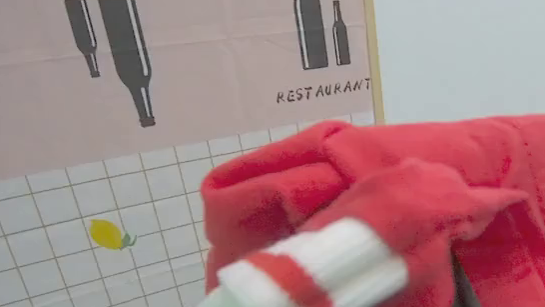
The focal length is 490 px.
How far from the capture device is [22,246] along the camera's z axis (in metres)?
0.79

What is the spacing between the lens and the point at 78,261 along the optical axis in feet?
2.66

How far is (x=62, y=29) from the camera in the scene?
0.74 meters

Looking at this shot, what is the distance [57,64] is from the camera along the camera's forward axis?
747mm

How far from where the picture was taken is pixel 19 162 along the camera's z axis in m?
0.76

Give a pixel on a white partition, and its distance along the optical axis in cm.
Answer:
(526, 32), 108.1 cm

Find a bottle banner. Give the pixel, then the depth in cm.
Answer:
(37, 53), 73.9 cm

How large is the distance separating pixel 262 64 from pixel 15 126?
356 millimetres

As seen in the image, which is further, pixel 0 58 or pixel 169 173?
pixel 169 173

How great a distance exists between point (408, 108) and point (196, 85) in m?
0.50

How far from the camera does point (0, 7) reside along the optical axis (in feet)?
2.36

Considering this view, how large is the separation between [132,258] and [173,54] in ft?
1.08

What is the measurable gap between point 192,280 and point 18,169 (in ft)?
1.00

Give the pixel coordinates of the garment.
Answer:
(496, 192)

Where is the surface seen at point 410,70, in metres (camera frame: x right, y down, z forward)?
(0.303, -0.186, 1.049)

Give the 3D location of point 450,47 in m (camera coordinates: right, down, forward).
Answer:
(0.396, -0.241, 1.054)

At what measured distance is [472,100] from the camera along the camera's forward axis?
110.3 cm

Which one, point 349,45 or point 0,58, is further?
point 349,45

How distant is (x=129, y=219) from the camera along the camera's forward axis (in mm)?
814
